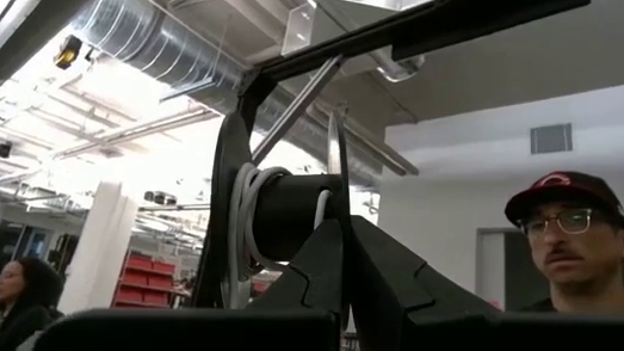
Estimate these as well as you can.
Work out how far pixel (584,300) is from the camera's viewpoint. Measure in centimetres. Approx. 70.8 cm
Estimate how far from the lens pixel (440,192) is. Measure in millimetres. Approx. 3694 mm
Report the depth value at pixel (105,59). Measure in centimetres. Approx. 333.5 cm
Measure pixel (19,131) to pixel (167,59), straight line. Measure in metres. Approx. 3.793 m
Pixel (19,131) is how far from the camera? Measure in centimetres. Approx. 505.6 cm
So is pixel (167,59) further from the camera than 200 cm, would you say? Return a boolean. True
